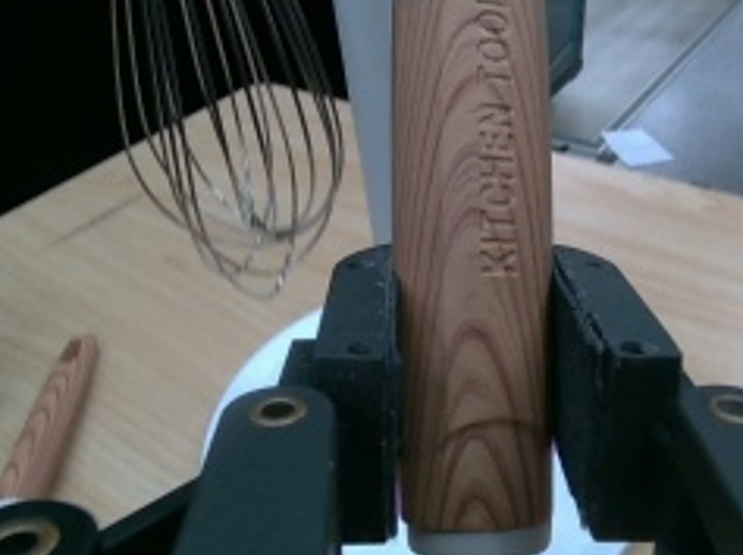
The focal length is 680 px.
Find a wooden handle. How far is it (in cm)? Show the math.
Pixel: (471, 164)
Edges: (393, 235), (550, 235)
Span in the image = 550 - 393 = 157 px
Actual span ~ 2.2 cm
Depth = focal length * actual span / span in the image = 680 * 2.2 / 157 = 9.5 cm
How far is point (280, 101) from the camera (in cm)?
66.0
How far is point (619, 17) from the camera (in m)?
2.622
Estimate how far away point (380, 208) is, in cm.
23.5
